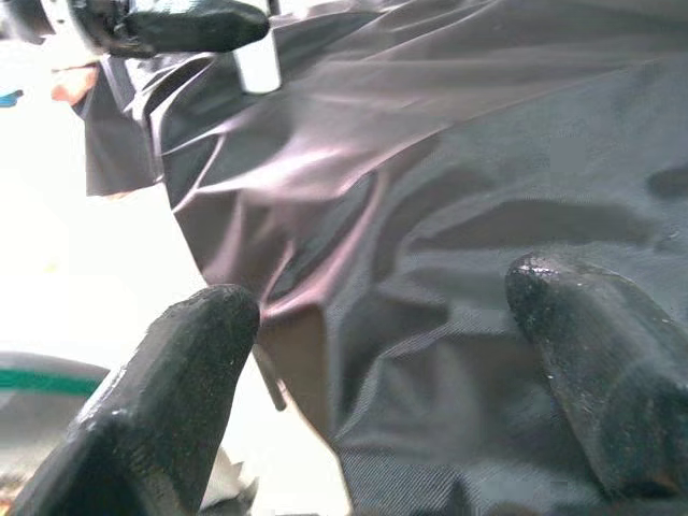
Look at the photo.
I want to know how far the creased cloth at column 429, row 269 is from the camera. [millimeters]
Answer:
127 millimeters or so.
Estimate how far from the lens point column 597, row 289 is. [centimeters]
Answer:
It's 7.5 centimeters away.
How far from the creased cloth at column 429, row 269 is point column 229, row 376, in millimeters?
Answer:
66 millimeters
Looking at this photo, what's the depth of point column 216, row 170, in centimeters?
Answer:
21.8 centimeters or so.
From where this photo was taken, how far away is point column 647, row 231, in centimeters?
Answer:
I'd say 11.6 centimeters.
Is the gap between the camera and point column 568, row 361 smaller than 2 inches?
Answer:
no
